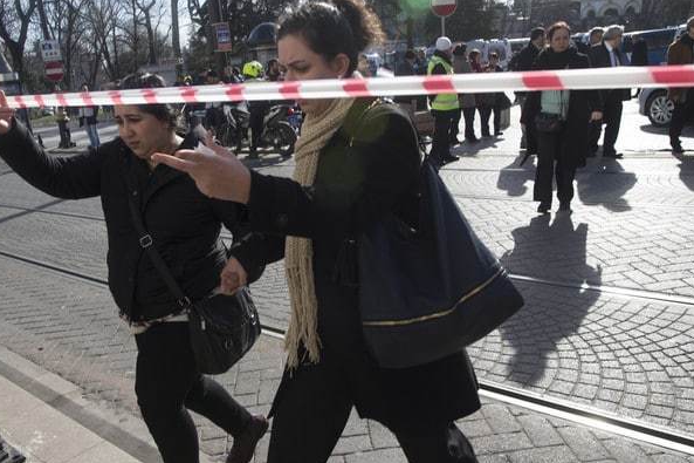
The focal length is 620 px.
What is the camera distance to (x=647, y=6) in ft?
188

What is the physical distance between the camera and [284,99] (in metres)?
1.79

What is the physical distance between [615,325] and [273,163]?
28.3 ft

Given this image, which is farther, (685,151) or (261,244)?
(685,151)

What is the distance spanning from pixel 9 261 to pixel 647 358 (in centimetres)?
679

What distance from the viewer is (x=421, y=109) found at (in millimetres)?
12564

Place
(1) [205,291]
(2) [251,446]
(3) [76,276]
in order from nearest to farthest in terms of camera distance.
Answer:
(1) [205,291] < (2) [251,446] < (3) [76,276]

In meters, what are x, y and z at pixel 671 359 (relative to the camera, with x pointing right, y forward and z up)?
(1.80, 3.57, -0.71)

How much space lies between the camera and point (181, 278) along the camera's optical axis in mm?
2403

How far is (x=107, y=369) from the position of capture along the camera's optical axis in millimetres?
4132

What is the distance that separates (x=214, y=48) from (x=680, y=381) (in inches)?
574

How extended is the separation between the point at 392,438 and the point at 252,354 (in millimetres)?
1377

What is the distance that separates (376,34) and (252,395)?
2.35m

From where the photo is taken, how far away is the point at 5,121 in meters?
2.33

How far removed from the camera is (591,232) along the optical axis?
5.92 m

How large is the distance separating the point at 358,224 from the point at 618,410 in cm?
225

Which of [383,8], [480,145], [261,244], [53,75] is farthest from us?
[383,8]

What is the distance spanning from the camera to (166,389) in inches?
95.0

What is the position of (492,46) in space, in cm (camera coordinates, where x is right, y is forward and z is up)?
(666, 2913, 853)

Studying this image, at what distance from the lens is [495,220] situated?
658 cm

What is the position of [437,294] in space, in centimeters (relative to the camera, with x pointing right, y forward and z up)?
(24, 167, -17)

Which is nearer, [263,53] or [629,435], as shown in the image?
[629,435]

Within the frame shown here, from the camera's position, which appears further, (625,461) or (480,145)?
(480,145)
